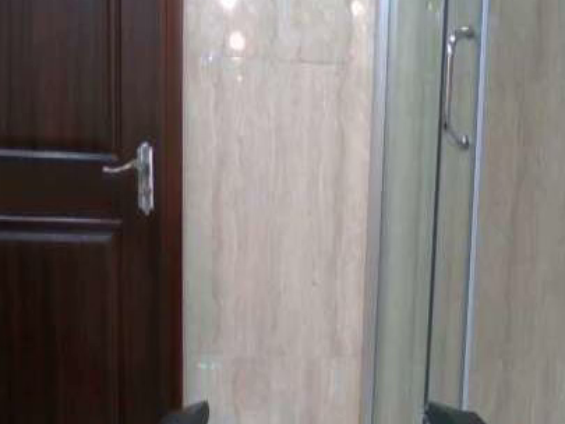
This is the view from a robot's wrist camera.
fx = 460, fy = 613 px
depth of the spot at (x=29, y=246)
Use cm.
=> The distance between the lens and the spot at (x=29, y=246) is 128.3 cm.
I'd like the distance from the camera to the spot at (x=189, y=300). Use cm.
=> The spot at (x=189, y=300) lies at roughly 122.7 cm from the camera.
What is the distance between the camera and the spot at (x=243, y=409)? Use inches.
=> The camera is separated from the spot at (x=243, y=409) by 48.8 in.
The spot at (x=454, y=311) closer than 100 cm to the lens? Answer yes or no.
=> yes
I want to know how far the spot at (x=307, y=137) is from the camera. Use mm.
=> Looking through the camera, the spot at (x=307, y=137) is about 1248 mm away.
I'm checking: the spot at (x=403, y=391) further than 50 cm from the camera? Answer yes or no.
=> yes
